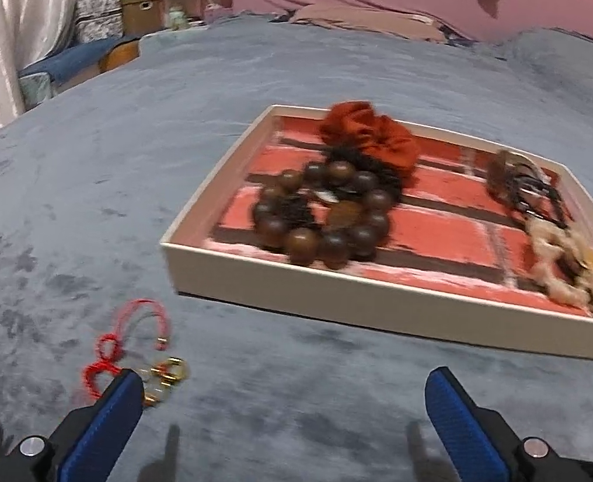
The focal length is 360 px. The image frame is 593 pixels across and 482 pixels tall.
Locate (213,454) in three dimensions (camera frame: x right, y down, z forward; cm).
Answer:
(-3.4, 8.7, 12.7)

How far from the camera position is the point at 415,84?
0.604 m

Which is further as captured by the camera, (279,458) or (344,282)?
(344,282)

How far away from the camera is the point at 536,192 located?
278 mm

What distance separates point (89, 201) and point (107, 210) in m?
0.029

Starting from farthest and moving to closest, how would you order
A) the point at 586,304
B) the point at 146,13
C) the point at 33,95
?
the point at 146,13 > the point at 33,95 > the point at 586,304

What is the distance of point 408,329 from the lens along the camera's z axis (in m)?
0.175

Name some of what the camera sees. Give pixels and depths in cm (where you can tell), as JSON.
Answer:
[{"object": "shallow white tray", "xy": [398, 310], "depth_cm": 16.8}, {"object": "dark hair clip", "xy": [521, 182], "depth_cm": 27.3}, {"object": "cream chain", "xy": [567, 264]}, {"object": "orange scrunchie", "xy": [366, 135], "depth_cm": 30.1}, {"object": "brown wooden bead bracelet", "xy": [322, 217]}]

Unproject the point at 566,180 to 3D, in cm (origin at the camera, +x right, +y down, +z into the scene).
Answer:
(29.4, -7.4, 30.9)

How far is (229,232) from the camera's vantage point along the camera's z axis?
0.781 ft

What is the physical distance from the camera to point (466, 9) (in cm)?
133.7

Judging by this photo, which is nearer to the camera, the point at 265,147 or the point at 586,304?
the point at 586,304

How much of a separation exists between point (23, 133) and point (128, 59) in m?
1.476

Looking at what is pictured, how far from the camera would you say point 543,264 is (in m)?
0.204

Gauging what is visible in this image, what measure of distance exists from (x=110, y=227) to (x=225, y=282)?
122 millimetres

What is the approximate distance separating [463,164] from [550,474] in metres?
0.348

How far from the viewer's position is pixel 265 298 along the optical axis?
0.597 ft

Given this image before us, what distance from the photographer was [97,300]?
0.188 meters
